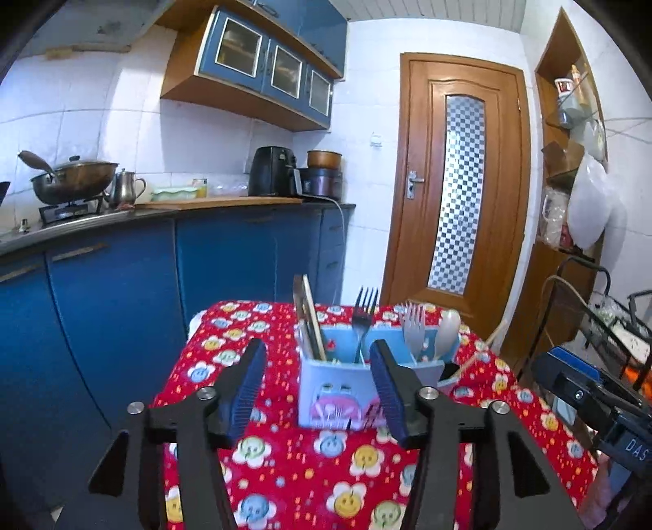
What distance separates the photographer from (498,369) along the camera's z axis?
0.357 m

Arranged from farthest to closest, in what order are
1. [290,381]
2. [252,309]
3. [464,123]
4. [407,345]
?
[464,123] > [252,309] > [290,381] > [407,345]

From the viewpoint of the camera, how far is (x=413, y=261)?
5.094 feet

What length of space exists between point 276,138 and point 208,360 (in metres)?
1.622

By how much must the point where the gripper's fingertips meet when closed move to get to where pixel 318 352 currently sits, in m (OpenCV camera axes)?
(-0.002, 0.042, 0.129)

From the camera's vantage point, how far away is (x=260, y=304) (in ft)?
1.810

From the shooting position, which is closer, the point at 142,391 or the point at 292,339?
the point at 292,339

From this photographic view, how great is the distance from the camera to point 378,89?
131.7 centimetres

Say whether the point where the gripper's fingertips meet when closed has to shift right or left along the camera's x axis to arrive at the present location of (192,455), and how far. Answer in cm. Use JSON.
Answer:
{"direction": "left", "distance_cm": 3.2}

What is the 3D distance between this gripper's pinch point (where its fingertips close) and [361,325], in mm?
149

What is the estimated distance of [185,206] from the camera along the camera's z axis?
59.3 cm

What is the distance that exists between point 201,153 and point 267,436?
1.306 m

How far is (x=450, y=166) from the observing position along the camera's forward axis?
1285 mm

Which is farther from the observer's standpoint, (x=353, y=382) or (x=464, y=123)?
(x=464, y=123)

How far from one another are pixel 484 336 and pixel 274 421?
1.639 meters

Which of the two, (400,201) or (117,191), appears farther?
(400,201)

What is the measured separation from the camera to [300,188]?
4.091ft

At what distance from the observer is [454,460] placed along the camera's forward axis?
0.044m

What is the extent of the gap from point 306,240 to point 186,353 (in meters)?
0.970

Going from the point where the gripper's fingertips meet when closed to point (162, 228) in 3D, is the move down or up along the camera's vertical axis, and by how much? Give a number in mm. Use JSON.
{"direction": "up", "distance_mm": 171}

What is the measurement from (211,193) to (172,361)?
0.803 m

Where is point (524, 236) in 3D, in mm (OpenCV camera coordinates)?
(1239, -260, 1144)

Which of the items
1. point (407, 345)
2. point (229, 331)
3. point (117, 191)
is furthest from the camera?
point (117, 191)

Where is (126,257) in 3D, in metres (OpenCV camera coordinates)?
(-0.482, -0.056, 0.490)

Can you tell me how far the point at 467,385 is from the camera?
1.105ft

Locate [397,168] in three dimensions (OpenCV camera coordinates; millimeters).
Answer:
(491, -698, 1435)

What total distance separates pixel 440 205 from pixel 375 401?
1455 mm
